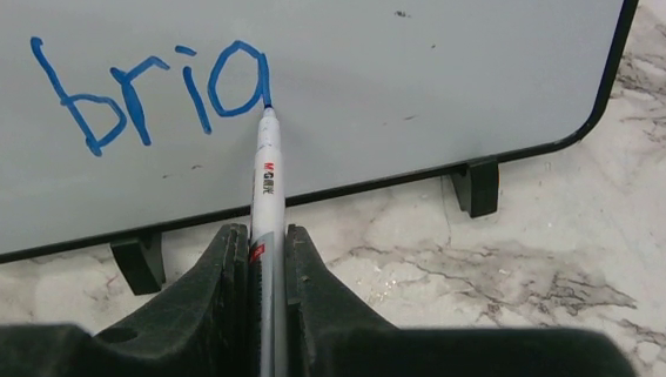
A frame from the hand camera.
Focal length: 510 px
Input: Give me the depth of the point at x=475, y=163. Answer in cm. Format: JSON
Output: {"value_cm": 22.8}
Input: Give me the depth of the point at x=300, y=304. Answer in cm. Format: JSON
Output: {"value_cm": 8.8}
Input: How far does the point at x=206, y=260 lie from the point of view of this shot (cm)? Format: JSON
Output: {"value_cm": 11.0}
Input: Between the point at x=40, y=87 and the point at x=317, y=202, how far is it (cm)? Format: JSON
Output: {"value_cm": 13.6}
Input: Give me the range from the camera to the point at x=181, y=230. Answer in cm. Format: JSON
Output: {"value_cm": 24.7}
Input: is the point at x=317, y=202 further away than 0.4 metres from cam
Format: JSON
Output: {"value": false}
